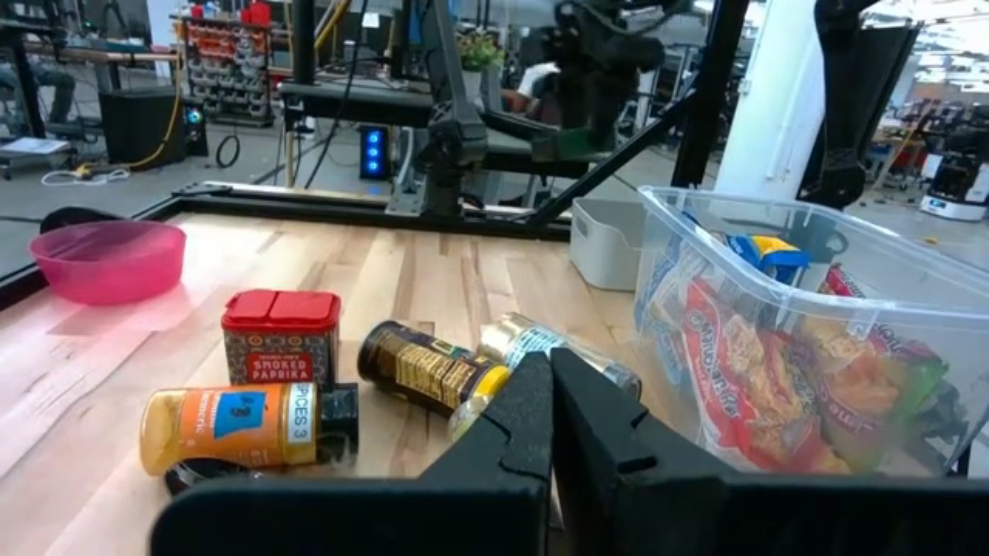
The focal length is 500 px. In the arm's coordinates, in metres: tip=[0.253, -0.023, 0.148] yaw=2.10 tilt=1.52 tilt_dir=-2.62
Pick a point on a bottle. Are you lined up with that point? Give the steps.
Bottle: at (258, 425)
Going straight down, the gripper lands: below the image
Offset right in the image ≈ -0.128 m
Offset up in the image ≈ 0.126 m
Image right, in the arm's axes = (cos(yaw), sin(yaw)) = (cos(2.10), sin(2.10)) = (-0.505, 0.863)
Image up, in the arm's axes = (-sin(yaw), cos(yaw)) = (-0.863, -0.505)
Move = offset right × image right + offset up × image up = -0.128 × (-0.505, 0.863) + 0.126 × (-0.863, -0.505) = (-0.044, -0.174) m
Target = tip + move = (0.253, -0.023) + (-0.044, -0.174) = (0.209, -0.197) m
Length of the move = √((-0.044)² + (-0.174)²) = 0.179 m
Lined up (within 0.02 m)? 0.179 ≥ 0.02, so no
